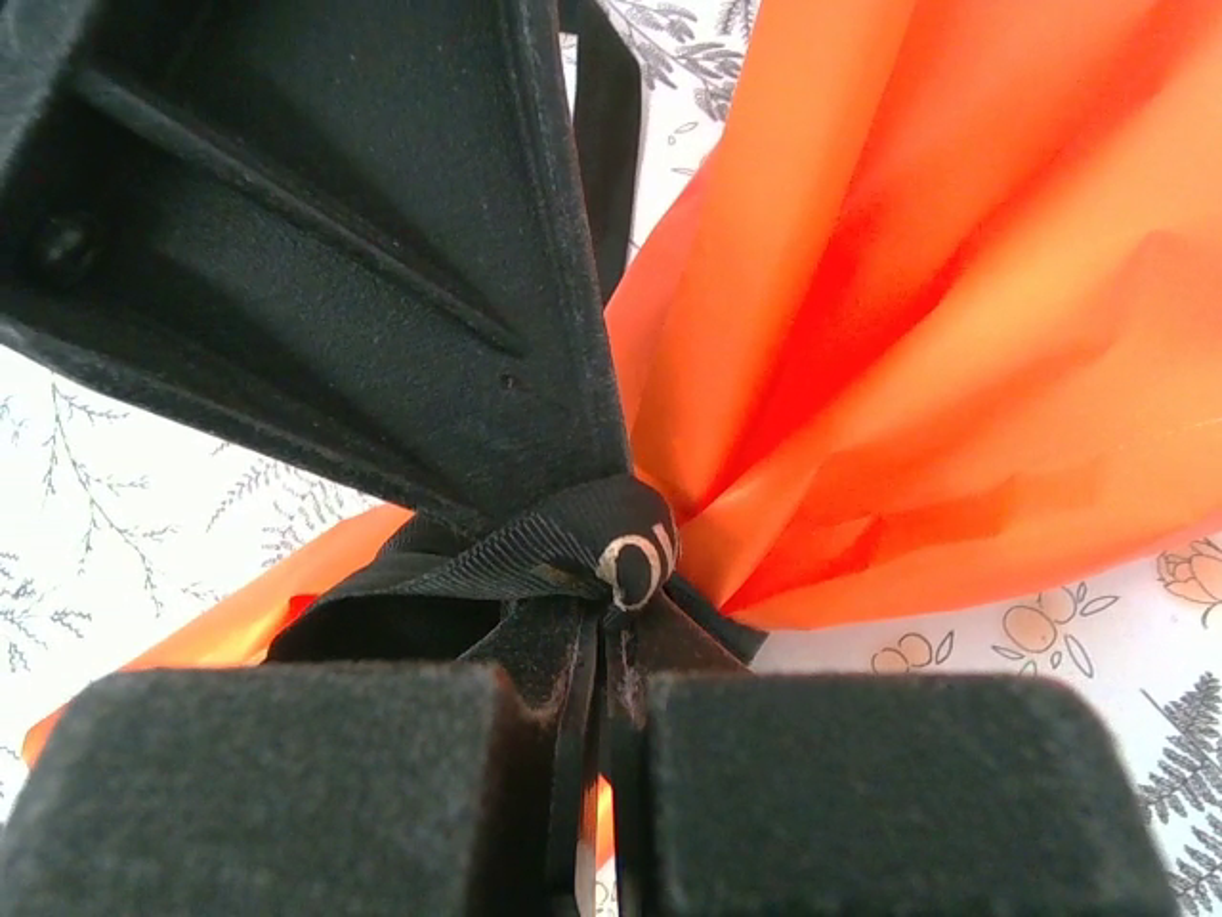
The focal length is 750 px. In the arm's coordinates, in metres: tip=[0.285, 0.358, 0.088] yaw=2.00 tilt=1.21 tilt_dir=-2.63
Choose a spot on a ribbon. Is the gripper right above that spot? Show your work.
Ribbon: at (575, 547)
Going straight down, the gripper lands at: (606, 552)
Offset right in the image ≈ 0.008 m (measured in the arm's xy plane; from this camera angle, the point appears left of the landing spot)
Offset up in the image ≈ -0.011 m
Image right, in the arm's axes = (cos(yaw), sin(yaw)) = (cos(2.00), sin(2.00)) = (-0.416, 0.909)
Image up, in the arm's axes = (-sin(yaw), cos(yaw)) = (-0.909, -0.416)
Move = offset right × image right + offset up × image up = 0.008 × (-0.416, 0.909) + (-0.011) × (-0.909, -0.416) = (0.007, 0.012) m
Goal = tip + move = (0.285, 0.358) + (0.007, 0.012) = (0.292, 0.370) m
Length of the move = √(0.007² + 0.012²) = 0.014 m
Lined up (within 0.02 m)? 0.014 < 0.02, so yes
